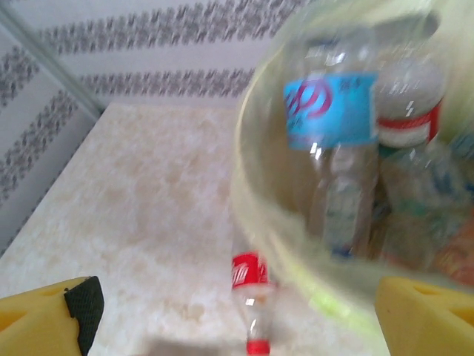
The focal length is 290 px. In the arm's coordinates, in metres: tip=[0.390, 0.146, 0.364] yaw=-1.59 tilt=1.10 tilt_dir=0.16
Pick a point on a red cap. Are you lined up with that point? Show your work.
Red cap: pixel (255, 344)
Going straight down, the gripper lands: below the picture
Gap right in the picture ≈ -0.080 m
Gap up in the picture ≈ 0.017 m
Picture right, in the arm's axes = (cos(yaw), sin(yaw)) = (cos(-1.59), sin(-1.59)) = (-0.019, -1.000)
Picture up, in the arm's axes = (-sin(yaw), cos(yaw)) = (1.000, -0.019)
Move = gap right × picture right + gap up × picture up = -0.080 × (-0.019, -1.000) + 0.017 × (1.000, -0.019) = (0.019, 0.080) m
Goal = tip + move = (0.390, 0.146) + (0.019, 0.080) = (0.409, 0.226) m
Distance to move = √(0.019² + 0.080²) = 0.082 m
Lined up (within 0.02 m)? 0.082 ≥ 0.02, so no
